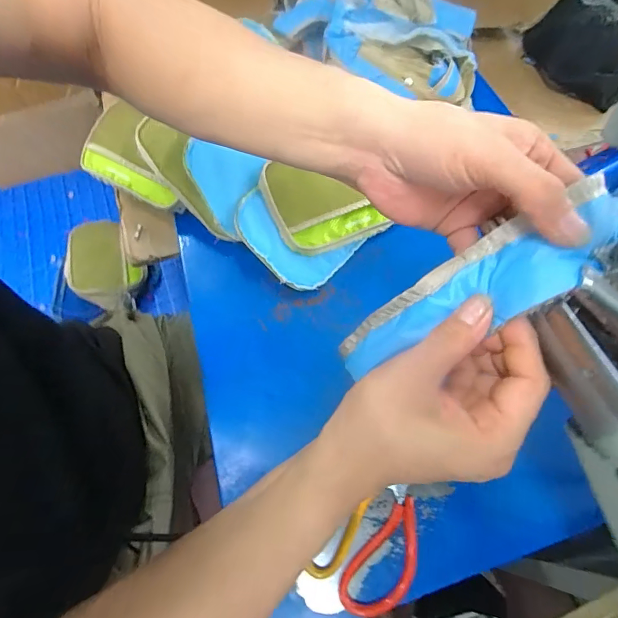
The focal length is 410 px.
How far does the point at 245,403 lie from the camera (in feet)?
1.640

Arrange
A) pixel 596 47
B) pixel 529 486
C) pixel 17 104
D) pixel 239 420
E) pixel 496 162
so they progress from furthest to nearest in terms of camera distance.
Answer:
pixel 17 104
pixel 596 47
pixel 239 420
pixel 529 486
pixel 496 162

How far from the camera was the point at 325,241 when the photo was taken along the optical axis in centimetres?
51.4

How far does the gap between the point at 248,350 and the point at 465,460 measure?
0.349 meters

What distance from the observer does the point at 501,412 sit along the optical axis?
8.08 inches

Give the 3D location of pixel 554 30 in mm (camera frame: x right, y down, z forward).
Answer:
(471, -534, 737)

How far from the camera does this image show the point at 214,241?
0.549 m

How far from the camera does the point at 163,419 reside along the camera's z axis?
45.5 cm

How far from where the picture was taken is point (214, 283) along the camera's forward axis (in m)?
0.555

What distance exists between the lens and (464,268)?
23.9 cm

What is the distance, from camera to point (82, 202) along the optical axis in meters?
1.029

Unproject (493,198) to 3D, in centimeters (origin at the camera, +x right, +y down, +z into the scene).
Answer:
(11.5, -6.9, 24.4)

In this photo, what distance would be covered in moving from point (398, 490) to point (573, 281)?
282 millimetres

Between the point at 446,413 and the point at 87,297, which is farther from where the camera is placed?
the point at 87,297

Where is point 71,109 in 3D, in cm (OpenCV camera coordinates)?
(-59.5, -50.6, 106.3)

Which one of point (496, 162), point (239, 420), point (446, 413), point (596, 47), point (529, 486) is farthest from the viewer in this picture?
point (596, 47)

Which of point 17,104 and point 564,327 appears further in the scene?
point 17,104

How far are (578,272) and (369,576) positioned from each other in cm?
33.0

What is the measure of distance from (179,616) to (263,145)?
0.884ft

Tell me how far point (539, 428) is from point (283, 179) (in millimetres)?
419

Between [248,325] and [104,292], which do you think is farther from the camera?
[104,292]

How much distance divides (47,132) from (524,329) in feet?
4.200

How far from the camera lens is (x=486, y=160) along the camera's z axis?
0.191 meters
